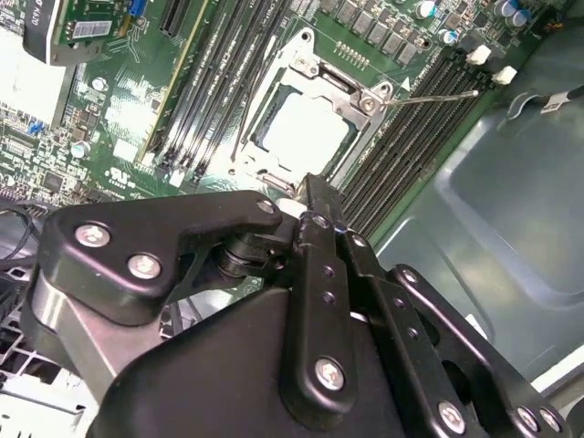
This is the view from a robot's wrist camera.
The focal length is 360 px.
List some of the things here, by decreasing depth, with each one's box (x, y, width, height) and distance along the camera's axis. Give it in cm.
black cable: [14, 200, 43, 42], 26.0 cm
black cable: [169, 302, 14, 33], 24.1 cm
green expansion card: [0, 0, 564, 236], 22.0 cm

